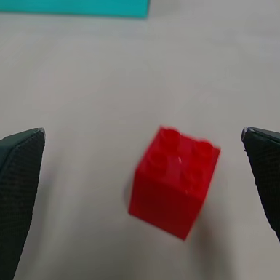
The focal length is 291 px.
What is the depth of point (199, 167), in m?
0.121
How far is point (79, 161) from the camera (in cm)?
16.2
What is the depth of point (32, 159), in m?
0.087
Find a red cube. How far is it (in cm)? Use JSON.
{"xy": [175, 179], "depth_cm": 11.9}
